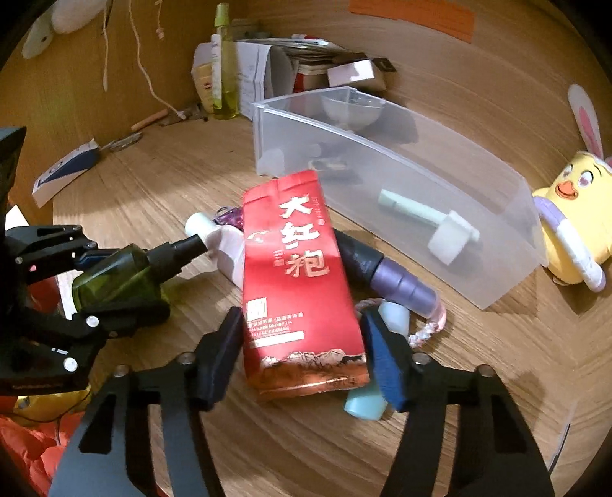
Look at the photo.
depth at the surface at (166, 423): 4.3 centimeters
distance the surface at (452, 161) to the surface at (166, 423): 32.7 centimeters
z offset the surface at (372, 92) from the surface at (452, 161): 8.0 centimeters
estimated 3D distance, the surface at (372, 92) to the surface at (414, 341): 37.0 centimeters
